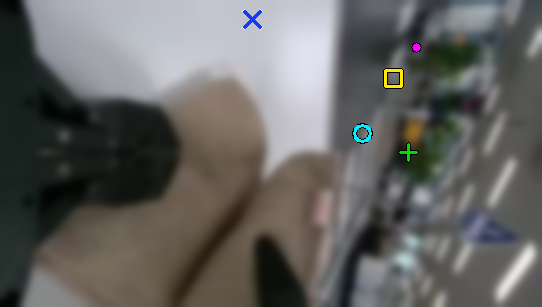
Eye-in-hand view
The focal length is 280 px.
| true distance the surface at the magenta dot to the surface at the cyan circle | 4.72 m |
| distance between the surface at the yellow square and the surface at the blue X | 7.04 m |
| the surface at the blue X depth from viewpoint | 0.28 m |
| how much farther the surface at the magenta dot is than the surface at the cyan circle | 2.91 m |
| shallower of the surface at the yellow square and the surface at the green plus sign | the surface at the yellow square |
